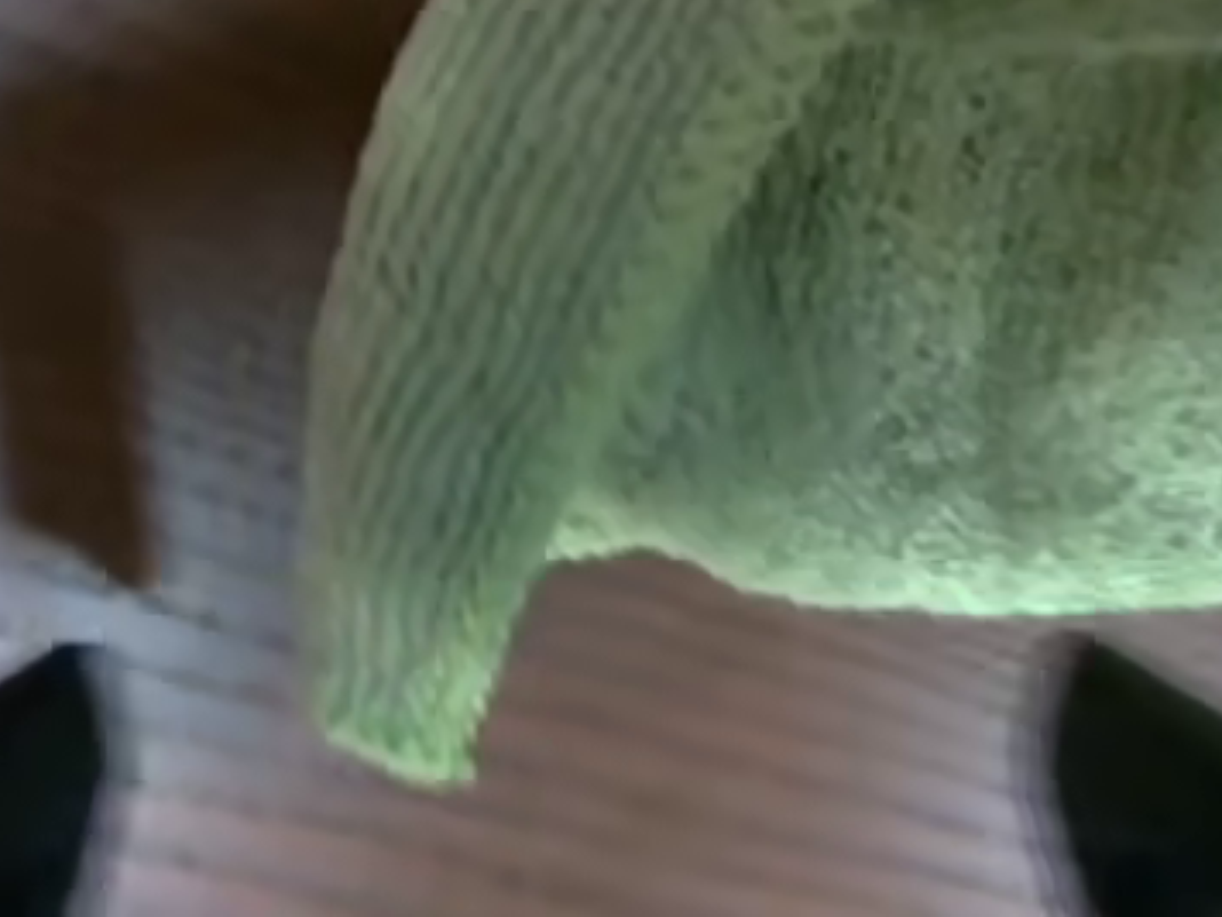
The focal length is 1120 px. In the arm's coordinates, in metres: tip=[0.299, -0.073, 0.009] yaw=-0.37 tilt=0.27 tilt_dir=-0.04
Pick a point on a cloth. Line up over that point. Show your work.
Cloth: at (993, 248)
Going straight down, the gripper lands at: (494, 567)
Offset right in the image ~ 0.050 m
Offset up in the image ~ 0.031 m
Image right, in the arm's axes = (cos(yaw), sin(yaw)) = (cos(-0.37), sin(-0.37)) = (0.932, -0.362)
Image up, in the arm's axes = (-sin(yaw), cos(yaw)) = (0.362, 0.932)
Move = offset right * image right + offset up * image up = 0.050 * (0.932, -0.362) + 0.031 * (0.362, 0.932) = (0.058, 0.011) m
New position = tip + move = (0.299, -0.073) + (0.058, 0.011) = (0.357, -0.062) m
Length of the move = sqrt(0.058**2 + 0.011**2) = 0.059 m
Lined up already (within 0.02 m)? 0.059 >= 0.02, so no
